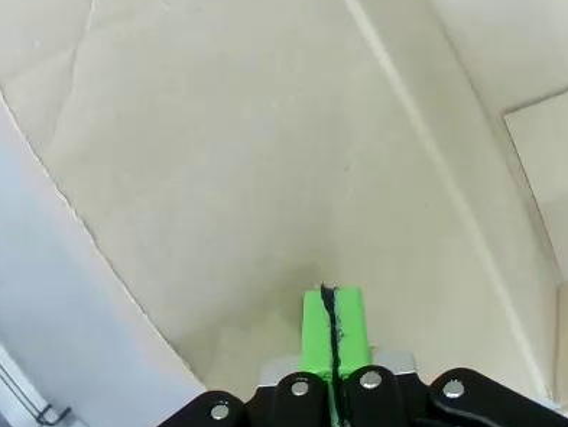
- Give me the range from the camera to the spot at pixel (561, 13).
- Approx. 0.24 m.
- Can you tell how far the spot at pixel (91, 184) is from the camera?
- Approx. 0.13 m.
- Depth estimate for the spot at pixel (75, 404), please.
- Approx. 3.07 m.
